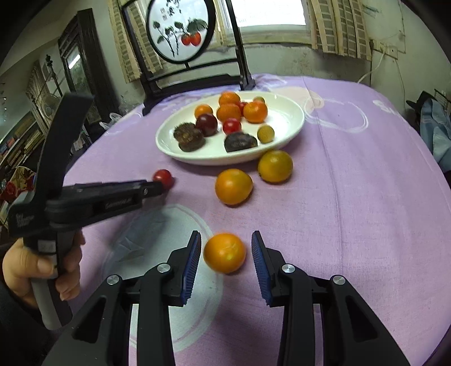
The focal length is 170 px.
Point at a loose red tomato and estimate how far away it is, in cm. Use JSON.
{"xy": [162, 178], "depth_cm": 21.8}
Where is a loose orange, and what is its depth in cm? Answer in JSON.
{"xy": [224, 253], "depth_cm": 12.3}
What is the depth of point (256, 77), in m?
0.488
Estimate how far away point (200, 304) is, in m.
0.126
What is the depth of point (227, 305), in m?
0.122
